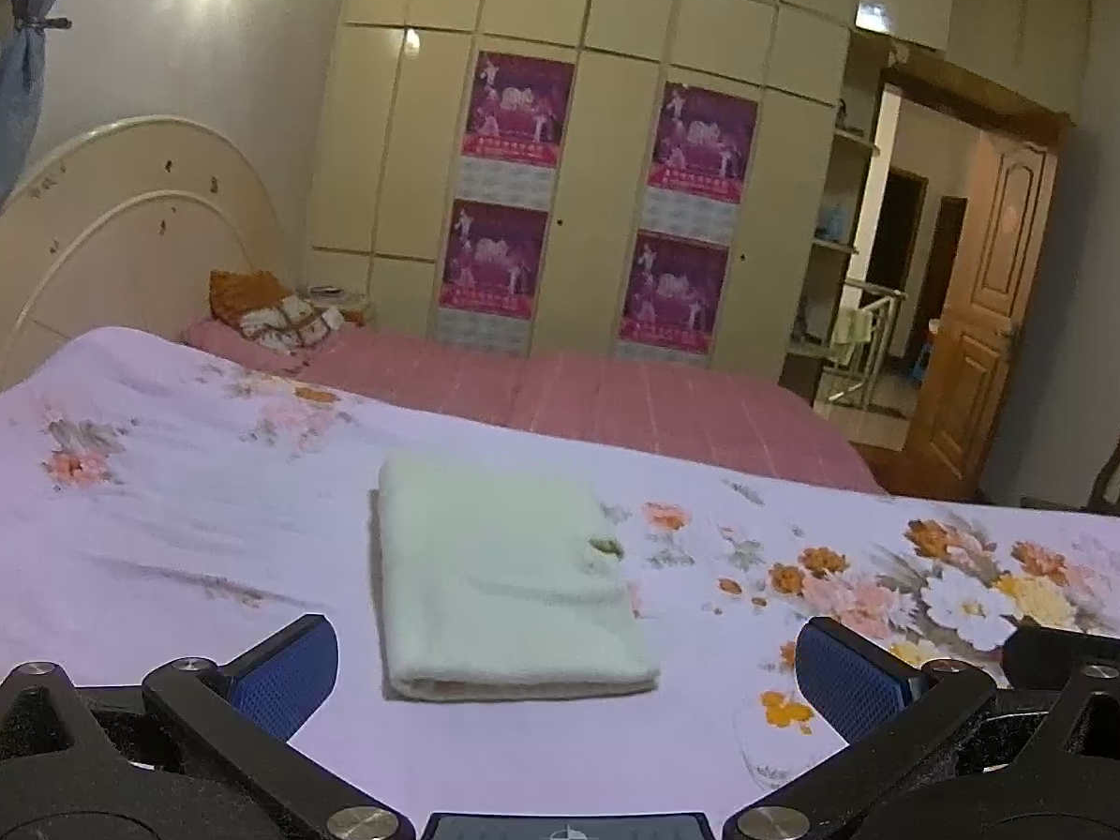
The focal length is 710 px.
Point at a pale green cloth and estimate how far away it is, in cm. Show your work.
Position in the image: (509, 576)
Opposite edges: (374, 578), (622, 573)
Apparent size = sqrt((622 - 374)**2 + (578 - 573)**2) = 248 px
Physical size ~ 19.0 cm
Depth = focal length * physical size / apparent size = 710 * 19.0 / 248 = 54.4 cm
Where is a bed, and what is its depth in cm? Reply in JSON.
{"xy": [101, 519], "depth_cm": 51.1}
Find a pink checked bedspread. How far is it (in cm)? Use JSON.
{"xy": [598, 407], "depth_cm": 192.2}
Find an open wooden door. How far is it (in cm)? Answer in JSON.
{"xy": [987, 313], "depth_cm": 314.9}
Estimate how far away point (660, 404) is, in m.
2.040
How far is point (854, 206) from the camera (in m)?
3.179
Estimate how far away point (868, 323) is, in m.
4.906
